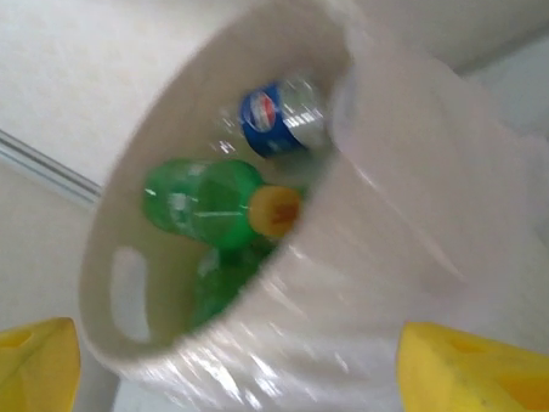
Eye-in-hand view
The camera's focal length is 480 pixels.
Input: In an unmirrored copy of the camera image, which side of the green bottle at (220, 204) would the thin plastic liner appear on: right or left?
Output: Right.
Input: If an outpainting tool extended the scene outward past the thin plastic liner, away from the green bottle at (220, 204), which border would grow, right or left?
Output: Right.
